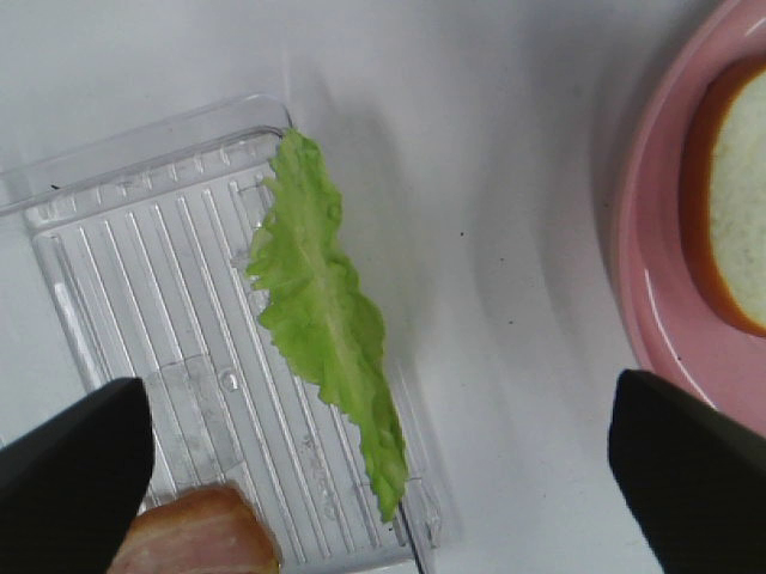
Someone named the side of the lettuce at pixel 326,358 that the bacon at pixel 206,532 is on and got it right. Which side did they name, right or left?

left

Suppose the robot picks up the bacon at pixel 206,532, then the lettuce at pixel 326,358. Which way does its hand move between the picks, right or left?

right

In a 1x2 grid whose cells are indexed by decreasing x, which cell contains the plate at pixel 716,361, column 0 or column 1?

column 0

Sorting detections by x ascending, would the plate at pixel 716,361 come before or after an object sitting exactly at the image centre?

after

